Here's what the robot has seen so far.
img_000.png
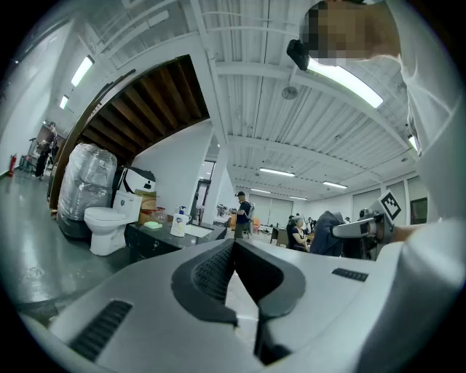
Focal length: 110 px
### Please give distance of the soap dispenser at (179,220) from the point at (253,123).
About 228 cm.

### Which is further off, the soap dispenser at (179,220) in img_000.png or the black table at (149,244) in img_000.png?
The soap dispenser.

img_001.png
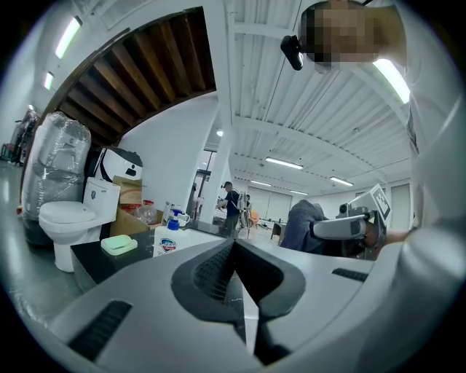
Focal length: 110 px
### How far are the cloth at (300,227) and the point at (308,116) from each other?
About 244 cm.

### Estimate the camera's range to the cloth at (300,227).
About 14 cm.

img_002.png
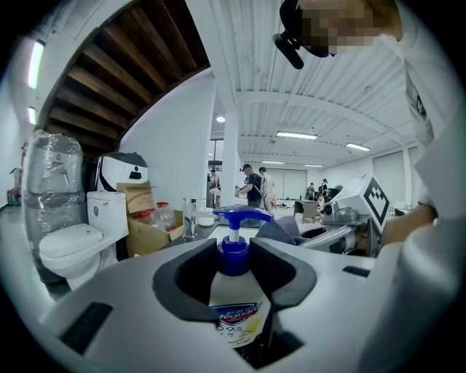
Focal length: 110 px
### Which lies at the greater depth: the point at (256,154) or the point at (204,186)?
The point at (256,154).

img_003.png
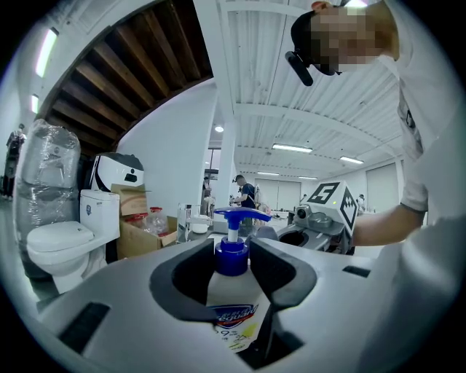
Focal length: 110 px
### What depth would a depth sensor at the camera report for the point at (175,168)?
About 120 cm.

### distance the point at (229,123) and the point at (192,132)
About 124 cm.

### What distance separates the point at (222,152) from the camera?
About 212 cm.

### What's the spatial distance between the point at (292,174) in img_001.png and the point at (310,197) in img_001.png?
About 225 cm.

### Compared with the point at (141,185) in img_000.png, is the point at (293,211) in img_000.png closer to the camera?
No.

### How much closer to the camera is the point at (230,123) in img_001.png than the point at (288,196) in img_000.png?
306 cm.

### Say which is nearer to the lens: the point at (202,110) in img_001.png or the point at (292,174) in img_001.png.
The point at (202,110) in img_001.png.

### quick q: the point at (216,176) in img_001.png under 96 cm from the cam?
No.

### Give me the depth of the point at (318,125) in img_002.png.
About 241 cm.

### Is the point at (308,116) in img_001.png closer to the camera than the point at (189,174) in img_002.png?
No.

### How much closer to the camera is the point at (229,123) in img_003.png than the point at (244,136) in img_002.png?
144 cm.

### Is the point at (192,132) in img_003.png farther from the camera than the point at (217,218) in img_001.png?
No.

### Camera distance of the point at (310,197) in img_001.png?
About 532 cm.

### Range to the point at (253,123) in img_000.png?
About 212 cm.

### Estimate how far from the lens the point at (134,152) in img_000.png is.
About 186 cm.

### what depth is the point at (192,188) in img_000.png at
About 181 cm.

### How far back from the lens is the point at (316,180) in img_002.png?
About 449 cm.

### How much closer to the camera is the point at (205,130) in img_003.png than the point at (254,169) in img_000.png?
321 cm.

